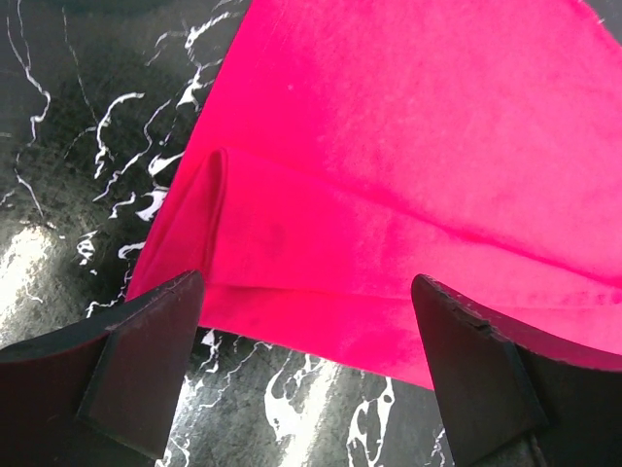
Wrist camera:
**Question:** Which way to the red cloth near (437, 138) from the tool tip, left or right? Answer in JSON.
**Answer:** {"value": "right"}

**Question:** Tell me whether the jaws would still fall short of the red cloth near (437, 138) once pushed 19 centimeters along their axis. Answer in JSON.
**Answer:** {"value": false}

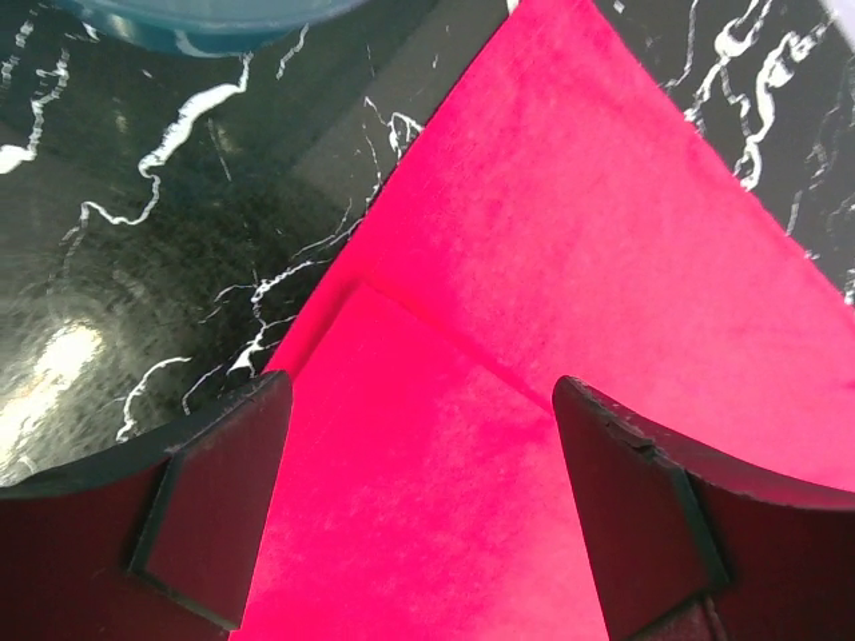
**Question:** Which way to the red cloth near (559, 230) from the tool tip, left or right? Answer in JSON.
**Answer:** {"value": "right"}

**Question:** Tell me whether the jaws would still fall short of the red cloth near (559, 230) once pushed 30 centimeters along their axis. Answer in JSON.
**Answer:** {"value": false}

